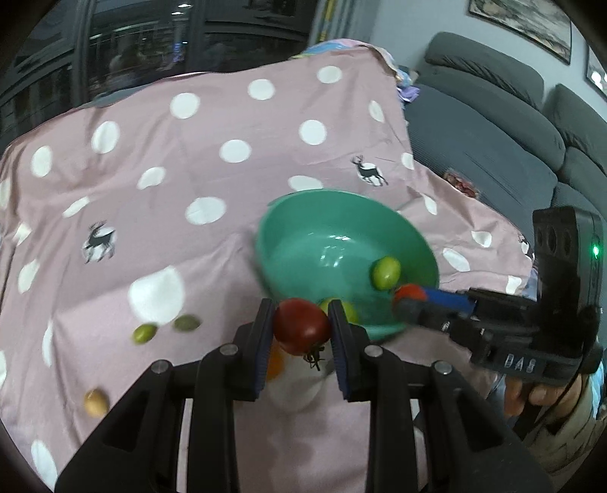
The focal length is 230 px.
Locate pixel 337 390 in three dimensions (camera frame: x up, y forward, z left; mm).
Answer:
(-122, 170, -28)

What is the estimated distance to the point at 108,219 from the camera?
30.7 cm

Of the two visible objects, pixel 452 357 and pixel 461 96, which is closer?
pixel 452 357

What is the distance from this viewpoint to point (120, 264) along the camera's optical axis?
10.07 inches

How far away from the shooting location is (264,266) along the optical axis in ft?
0.666

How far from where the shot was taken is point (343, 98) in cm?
52.7

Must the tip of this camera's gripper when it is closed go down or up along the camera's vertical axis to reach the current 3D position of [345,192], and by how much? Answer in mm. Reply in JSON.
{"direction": "up", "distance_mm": 112}

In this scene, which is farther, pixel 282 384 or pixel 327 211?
pixel 327 211

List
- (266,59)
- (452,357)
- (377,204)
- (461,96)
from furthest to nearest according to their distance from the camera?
(266,59)
(461,96)
(377,204)
(452,357)

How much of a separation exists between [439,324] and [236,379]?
12.5cm

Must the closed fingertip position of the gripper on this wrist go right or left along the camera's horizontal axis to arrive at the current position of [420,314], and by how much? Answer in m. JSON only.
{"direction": "right", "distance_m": 0.079}

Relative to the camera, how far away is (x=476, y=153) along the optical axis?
54.8 cm

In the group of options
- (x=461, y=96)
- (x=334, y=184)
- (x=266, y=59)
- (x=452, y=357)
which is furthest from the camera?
(x=266, y=59)

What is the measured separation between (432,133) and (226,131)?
2.047 ft

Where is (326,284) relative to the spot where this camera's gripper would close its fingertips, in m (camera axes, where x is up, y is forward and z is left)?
(-0.012, 0.168, -0.029)

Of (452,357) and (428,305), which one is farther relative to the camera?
(452,357)

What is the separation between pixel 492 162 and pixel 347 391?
81.3 cm

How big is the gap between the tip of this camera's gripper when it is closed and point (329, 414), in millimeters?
111

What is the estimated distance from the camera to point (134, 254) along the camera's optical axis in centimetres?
27.4

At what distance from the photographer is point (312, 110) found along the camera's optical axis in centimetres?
53.4

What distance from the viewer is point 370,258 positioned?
0.338 metres

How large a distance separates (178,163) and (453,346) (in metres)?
0.597

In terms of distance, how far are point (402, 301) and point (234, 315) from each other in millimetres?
169

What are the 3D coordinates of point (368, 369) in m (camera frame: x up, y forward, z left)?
(-0.043, 0.072, -0.023)

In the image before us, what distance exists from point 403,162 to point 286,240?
49.5 centimetres

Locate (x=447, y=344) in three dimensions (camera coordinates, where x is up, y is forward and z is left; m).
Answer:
(-0.128, 0.246, -0.189)

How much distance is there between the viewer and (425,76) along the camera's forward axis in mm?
713
